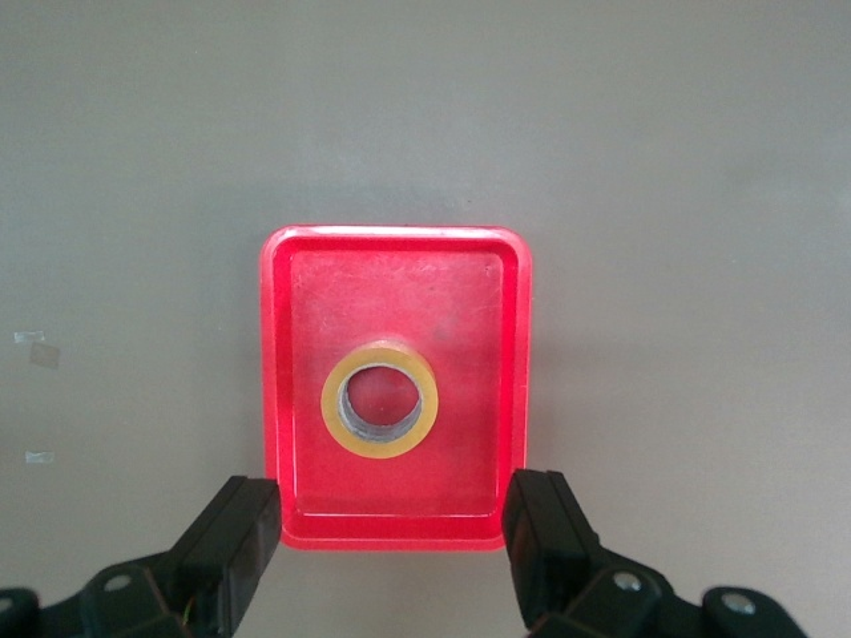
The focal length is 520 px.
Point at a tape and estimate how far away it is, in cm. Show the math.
Pixel: (362, 437)
Opposite edges: (339, 442), (424, 358)
Size in pixels = √((424 - 339)² + (442 - 358)²) = 120 px
Physical size ≈ 11.5 cm
Depth = focal length · physical size / size in pixels = 520 · 11.5 / 120 = 49.8 cm
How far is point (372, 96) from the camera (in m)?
0.510
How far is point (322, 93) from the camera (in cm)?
51.0
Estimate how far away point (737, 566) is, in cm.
56.6
